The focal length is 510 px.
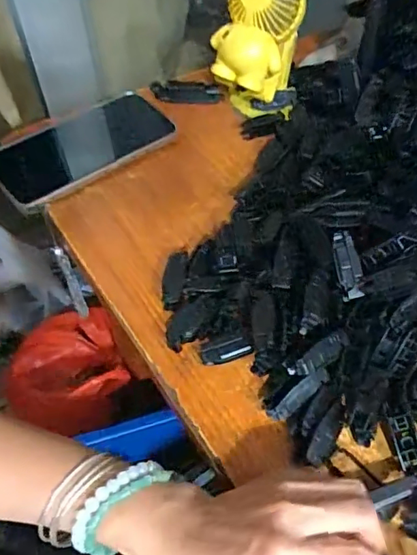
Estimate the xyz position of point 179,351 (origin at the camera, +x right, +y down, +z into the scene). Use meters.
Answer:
(-0.019, 0.055, 0.379)

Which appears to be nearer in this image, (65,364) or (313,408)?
(313,408)

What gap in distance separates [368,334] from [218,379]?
0.113m

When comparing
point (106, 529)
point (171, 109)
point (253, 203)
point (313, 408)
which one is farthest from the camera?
point (171, 109)

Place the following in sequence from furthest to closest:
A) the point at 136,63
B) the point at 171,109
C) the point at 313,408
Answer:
the point at 136,63 → the point at 171,109 → the point at 313,408

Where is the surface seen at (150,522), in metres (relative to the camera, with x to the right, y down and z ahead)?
(-0.030, 0.139, 0.293)

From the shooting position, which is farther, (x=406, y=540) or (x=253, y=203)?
(x=253, y=203)

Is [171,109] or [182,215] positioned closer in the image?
[182,215]

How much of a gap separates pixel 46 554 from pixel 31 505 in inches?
6.26

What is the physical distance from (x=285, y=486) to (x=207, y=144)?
343 mm

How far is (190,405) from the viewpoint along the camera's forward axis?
359 mm

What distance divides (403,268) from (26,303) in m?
0.880

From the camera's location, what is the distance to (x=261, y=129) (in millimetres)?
526

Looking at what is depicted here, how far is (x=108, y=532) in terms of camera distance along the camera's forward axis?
29.8cm

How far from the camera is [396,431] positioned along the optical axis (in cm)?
32.6

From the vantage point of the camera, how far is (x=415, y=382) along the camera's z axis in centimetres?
33.1

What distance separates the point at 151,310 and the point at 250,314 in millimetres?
85

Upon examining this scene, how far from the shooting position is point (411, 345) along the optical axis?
0.336 meters

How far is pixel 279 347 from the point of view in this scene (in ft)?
1.148

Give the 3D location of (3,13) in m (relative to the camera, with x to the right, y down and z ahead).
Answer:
(-0.238, -0.313, 0.642)

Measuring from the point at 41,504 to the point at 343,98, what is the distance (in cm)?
42.5

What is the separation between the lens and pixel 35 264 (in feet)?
3.352

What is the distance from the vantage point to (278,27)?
450 millimetres
